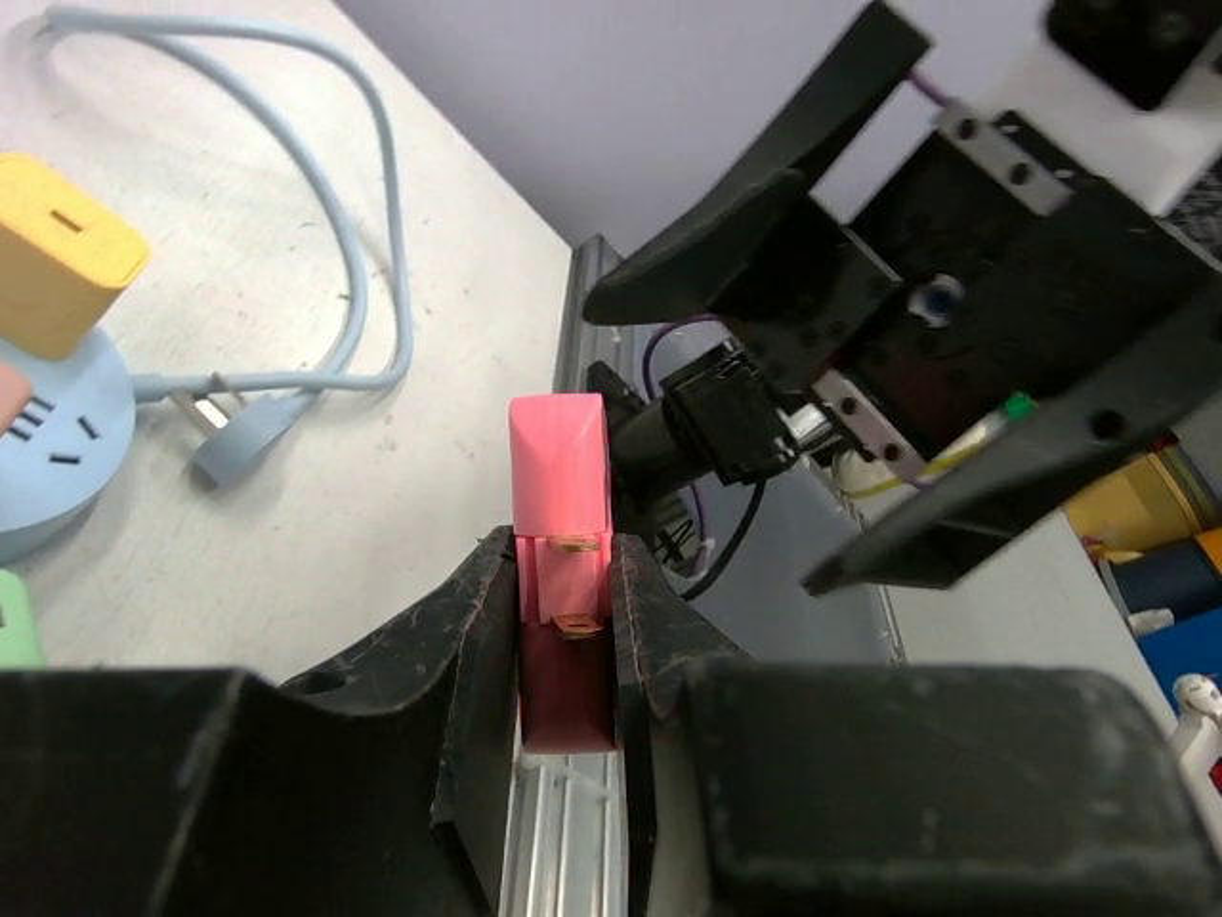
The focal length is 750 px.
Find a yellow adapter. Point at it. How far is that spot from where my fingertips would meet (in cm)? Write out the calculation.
Where the fingertips would meet: at (569, 550), depth ≈ 14.9 cm
Yellow adapter: at (69, 256), depth ≈ 20.1 cm
Forward = object depth − fingertip depth = 20.1 − 14.9 = 5.2 cm
Right of the fingertips ≈ -13.8 cm
Down from the fingertips ≈ -7.3 cm
Straight-line distance = √(forward² + right² + down²) = √(5.2² + (-13.8)² + (-7.3)²) = 16.5 cm
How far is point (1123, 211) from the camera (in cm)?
18.5
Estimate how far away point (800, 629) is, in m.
0.680
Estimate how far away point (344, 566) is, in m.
0.316
